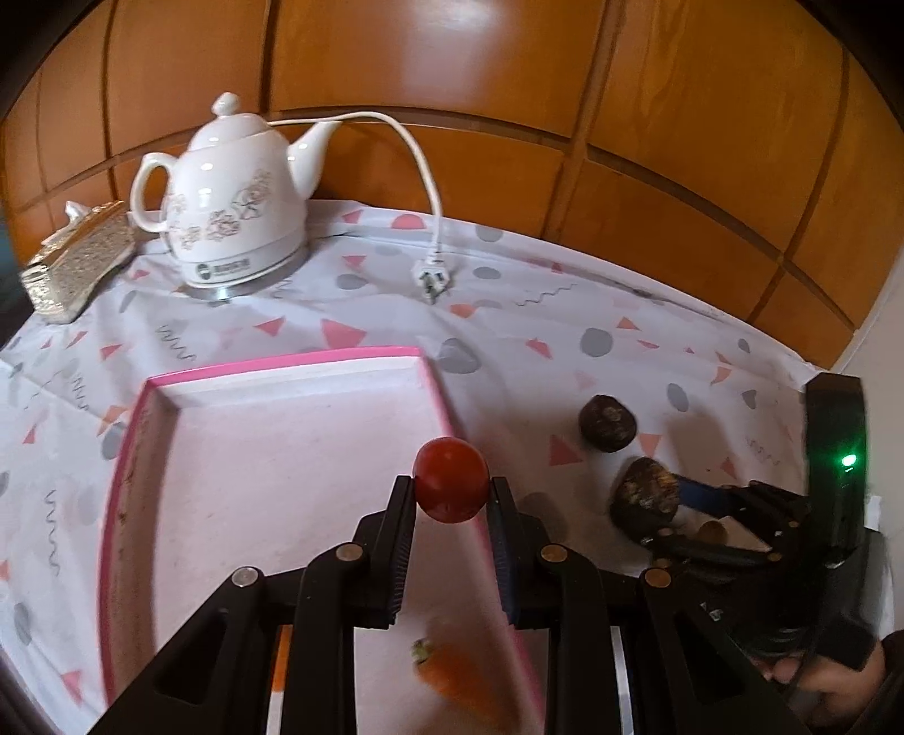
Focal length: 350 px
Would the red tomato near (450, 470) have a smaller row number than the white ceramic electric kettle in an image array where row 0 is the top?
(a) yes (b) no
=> b
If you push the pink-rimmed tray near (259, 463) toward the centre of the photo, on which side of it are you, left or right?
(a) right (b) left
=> b
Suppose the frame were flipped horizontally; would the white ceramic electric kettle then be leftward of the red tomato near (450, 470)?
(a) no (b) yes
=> a
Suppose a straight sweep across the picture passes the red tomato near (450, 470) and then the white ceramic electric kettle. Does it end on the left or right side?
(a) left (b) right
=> a
